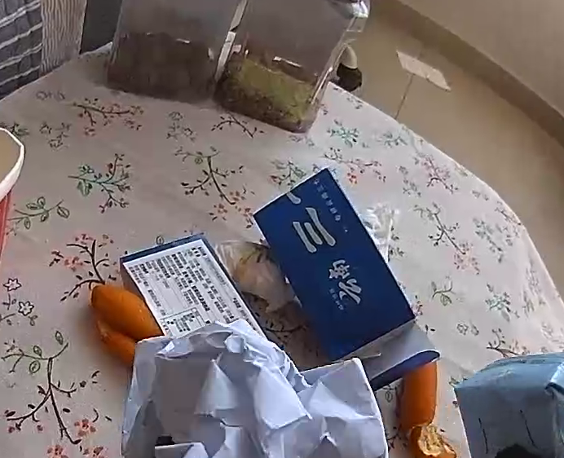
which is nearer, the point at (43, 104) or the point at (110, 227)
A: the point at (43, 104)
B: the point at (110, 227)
B
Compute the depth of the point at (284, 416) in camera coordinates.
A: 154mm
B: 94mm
B
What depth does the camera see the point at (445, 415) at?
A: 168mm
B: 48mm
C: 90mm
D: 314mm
D
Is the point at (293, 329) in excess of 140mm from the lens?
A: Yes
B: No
A
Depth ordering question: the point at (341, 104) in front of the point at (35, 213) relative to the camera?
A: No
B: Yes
A
